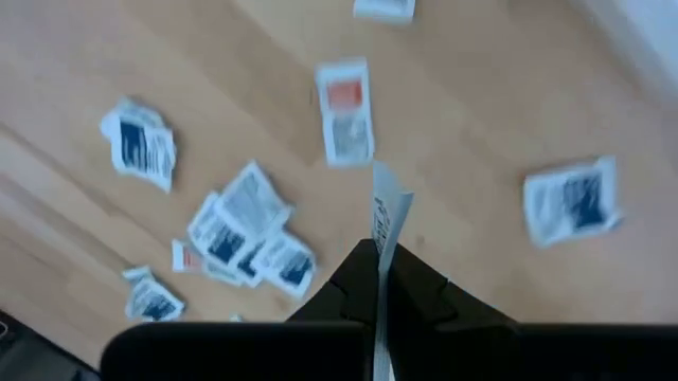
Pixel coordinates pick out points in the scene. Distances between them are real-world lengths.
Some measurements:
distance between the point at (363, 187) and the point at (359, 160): 2.0 centimeters
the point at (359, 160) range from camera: 22.1 centimeters
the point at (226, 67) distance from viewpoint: 20.8 centimeters
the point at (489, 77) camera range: 19.2 centimeters
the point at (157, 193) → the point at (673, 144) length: 33.4 centimeters
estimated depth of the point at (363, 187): 23.0 centimeters
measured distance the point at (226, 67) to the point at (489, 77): 15.5 centimeters
